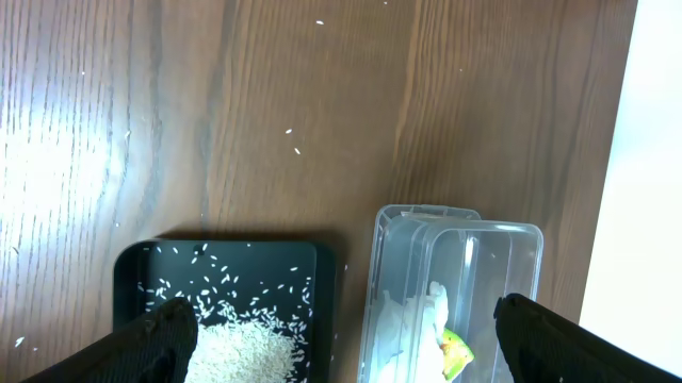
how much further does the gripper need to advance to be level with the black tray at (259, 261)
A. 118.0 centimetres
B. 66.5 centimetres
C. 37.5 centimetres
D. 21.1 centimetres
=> D
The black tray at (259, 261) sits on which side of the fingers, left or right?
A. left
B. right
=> A
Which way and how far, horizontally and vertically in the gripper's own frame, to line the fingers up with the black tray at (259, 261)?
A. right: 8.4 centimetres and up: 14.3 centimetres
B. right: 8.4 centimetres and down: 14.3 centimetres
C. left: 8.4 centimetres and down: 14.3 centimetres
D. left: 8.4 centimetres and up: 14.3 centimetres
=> C
